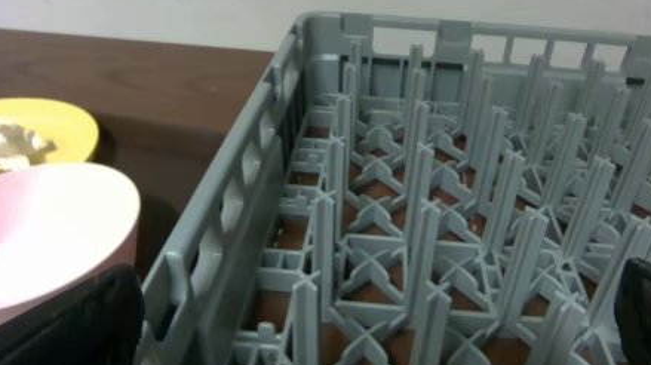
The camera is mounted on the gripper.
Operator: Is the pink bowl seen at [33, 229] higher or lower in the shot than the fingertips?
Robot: Higher.
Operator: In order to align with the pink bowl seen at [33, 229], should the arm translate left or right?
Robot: Left.
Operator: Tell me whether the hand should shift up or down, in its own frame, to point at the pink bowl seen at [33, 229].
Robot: Down.
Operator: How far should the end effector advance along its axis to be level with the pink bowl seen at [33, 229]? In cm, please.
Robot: 17.6cm.
